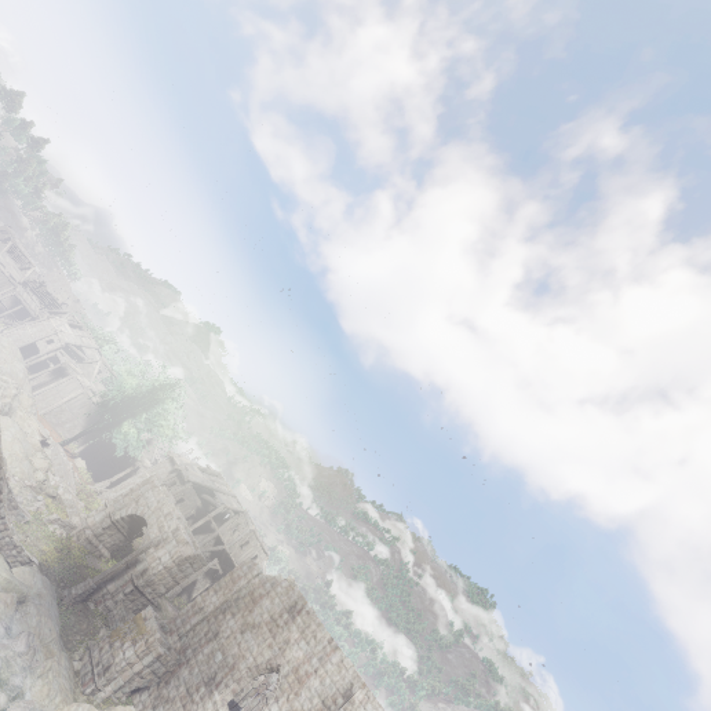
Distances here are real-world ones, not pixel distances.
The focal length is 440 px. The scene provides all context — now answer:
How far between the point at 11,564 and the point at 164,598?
16.2 meters

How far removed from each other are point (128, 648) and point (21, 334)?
171 ft

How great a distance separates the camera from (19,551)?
72.8 ft

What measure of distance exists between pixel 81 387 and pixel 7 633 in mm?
36577

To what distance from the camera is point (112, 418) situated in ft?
149

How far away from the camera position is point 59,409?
4824 cm

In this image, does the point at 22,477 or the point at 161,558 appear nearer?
the point at 161,558

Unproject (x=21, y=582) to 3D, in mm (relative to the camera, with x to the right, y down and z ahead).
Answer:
(-16409, 11099, 20938)

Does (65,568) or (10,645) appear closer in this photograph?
(10,645)

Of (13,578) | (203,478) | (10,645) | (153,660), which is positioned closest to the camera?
(10,645)

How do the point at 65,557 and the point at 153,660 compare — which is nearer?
the point at 153,660

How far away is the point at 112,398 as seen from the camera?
4185 cm

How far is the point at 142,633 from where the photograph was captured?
2174cm

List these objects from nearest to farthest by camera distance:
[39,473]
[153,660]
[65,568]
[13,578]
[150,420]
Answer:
[13,578]
[153,660]
[65,568]
[39,473]
[150,420]

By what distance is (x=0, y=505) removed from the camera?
2063 cm

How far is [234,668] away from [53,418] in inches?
1534

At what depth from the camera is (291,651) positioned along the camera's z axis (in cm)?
2238

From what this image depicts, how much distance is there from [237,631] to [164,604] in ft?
48.5

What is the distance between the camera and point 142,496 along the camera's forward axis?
31.1 meters

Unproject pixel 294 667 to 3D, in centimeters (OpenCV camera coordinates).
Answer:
(-312, 1543, 2174)

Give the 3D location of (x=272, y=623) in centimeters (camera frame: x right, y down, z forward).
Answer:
(-459, 1445, 2364)

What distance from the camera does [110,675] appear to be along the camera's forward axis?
67.0 feet

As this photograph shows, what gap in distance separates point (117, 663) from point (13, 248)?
73624 mm
